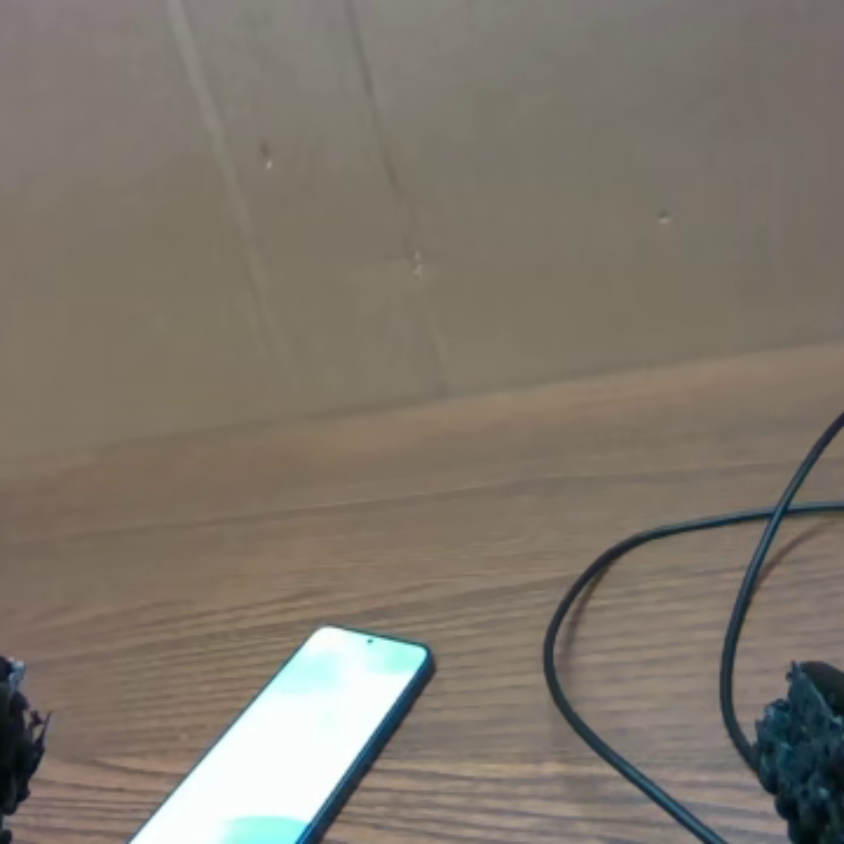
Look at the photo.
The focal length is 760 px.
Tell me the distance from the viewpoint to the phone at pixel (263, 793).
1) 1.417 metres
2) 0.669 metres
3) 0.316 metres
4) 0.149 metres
3) 0.316 metres

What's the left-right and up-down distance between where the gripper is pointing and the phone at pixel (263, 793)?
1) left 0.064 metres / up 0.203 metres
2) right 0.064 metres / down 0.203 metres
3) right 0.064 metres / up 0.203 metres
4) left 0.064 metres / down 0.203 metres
4) left 0.064 metres / down 0.203 metres

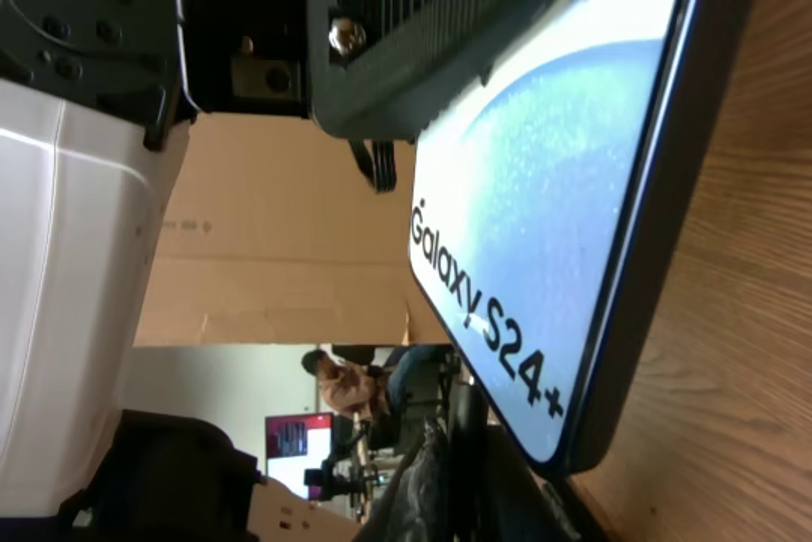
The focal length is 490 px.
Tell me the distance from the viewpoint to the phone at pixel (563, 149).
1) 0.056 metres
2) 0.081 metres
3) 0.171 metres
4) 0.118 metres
1) 0.056 metres

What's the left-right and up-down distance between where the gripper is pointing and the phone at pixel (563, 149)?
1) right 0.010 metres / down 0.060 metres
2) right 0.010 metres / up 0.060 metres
2) right 0.010 metres / up 0.060 metres

